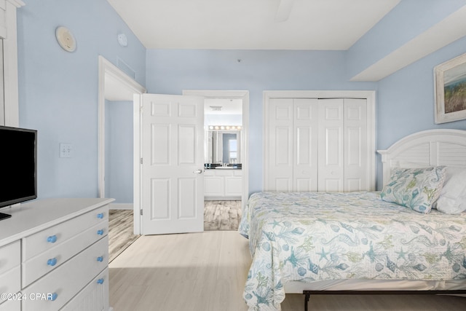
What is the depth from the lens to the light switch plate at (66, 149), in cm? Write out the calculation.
Opposite edges: (65, 143), (65, 158)
True span across the view: about 11.9 cm
Apparent span = 158 - 143 = 15 px
Focal length: about 230 px
Distance from the camera = focal length * true span / apparent span = 230 * 11.9 / 15 = 182.5 cm
